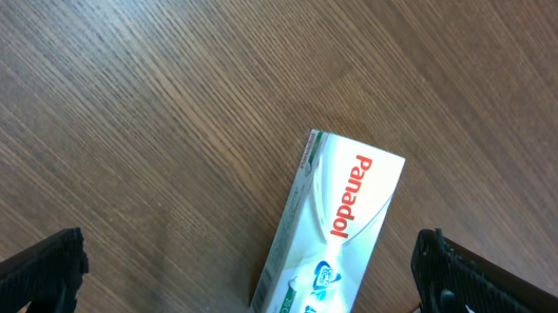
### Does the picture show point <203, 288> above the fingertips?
No.

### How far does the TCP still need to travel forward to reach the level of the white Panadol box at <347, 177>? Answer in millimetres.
The white Panadol box at <347, 177> is 87 millimetres ahead.

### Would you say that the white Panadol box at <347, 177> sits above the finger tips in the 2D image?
Yes.

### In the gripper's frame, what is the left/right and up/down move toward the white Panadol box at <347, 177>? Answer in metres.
The alignment correction needed for the white Panadol box at <347, 177> in gripper coordinates is 0.054 metres to the right and 0.037 metres down.

